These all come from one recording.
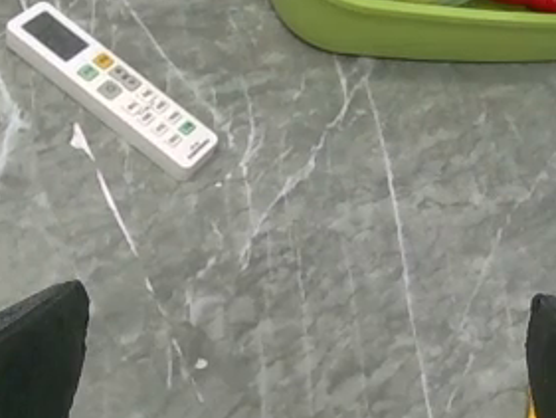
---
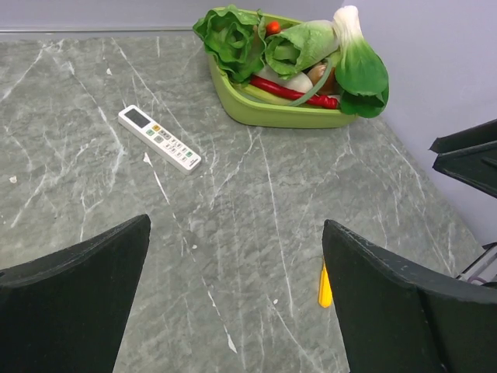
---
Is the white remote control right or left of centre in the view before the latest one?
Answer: left
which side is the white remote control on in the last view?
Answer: left
